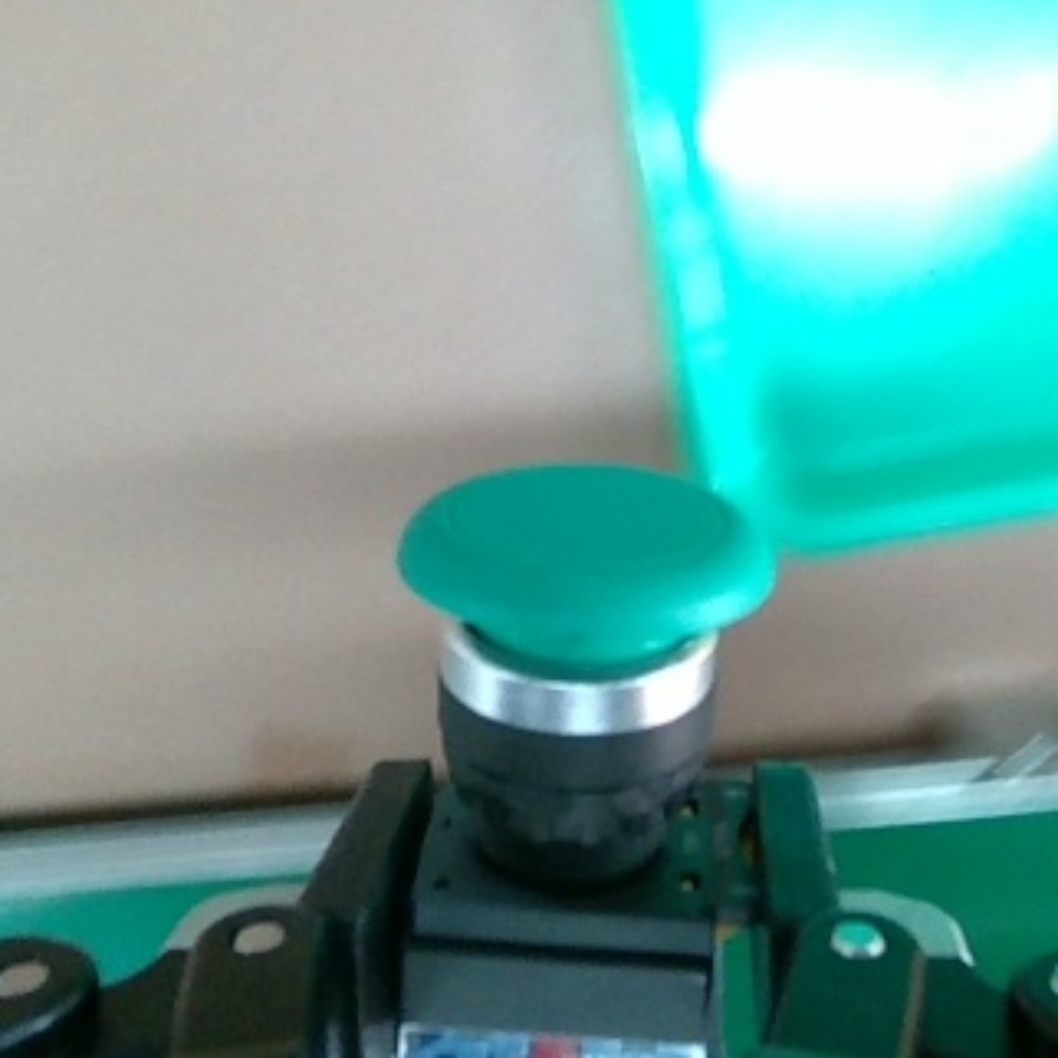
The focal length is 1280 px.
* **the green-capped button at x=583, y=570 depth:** 130mm
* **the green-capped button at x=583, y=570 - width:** 39mm
